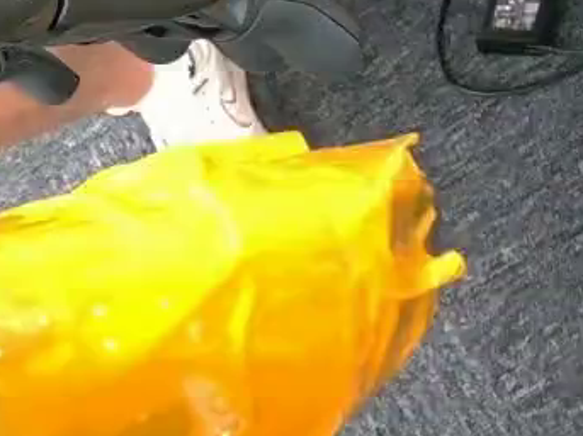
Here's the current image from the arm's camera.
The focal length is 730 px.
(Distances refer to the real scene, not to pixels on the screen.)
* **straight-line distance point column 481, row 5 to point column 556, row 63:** 3.4 inches
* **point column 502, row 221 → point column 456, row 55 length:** 6.2 inches
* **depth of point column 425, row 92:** 25.9 inches
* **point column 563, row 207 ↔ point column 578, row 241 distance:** 1.1 inches
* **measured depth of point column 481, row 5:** 26.3 inches
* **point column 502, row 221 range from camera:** 23.6 inches
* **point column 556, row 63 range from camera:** 24.7 inches
